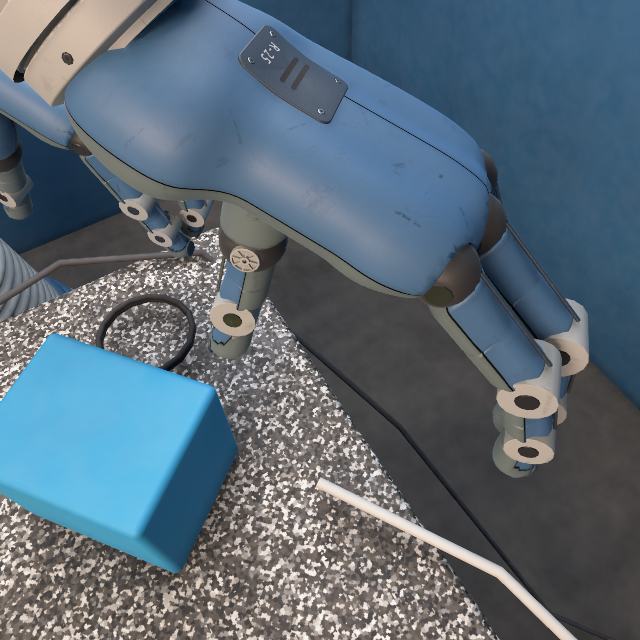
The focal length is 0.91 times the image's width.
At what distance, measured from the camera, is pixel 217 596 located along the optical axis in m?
0.598

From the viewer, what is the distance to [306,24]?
5.991 ft

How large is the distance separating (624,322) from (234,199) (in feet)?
4.753

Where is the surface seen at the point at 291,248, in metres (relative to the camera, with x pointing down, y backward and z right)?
(-0.229, -1.871, -0.091)

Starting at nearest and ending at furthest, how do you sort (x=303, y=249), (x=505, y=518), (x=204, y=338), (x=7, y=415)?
(x=7, y=415)
(x=204, y=338)
(x=505, y=518)
(x=303, y=249)

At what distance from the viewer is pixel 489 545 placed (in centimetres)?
135.8

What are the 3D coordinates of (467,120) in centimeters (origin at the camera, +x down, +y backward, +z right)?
(-55.2, -161.8, 40.8)

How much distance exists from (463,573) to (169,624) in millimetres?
921

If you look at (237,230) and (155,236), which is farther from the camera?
(155,236)

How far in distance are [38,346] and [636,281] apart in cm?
124.6

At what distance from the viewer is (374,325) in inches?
66.98

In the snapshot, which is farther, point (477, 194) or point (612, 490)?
point (612, 490)

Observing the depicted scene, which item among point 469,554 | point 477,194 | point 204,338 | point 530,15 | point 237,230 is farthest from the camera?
point 530,15

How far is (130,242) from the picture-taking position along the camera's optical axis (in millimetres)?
1904

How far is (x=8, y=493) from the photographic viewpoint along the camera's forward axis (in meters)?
0.551

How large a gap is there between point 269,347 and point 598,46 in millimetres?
936

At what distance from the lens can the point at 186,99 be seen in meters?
0.193

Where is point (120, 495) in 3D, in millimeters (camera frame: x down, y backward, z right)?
(149, -497, -170)

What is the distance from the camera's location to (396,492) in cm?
65.3

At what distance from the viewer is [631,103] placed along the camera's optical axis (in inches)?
45.38

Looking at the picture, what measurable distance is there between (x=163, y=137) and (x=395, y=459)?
137.1cm

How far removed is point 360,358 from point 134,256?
91.9 centimetres

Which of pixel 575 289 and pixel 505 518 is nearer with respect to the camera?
pixel 505 518
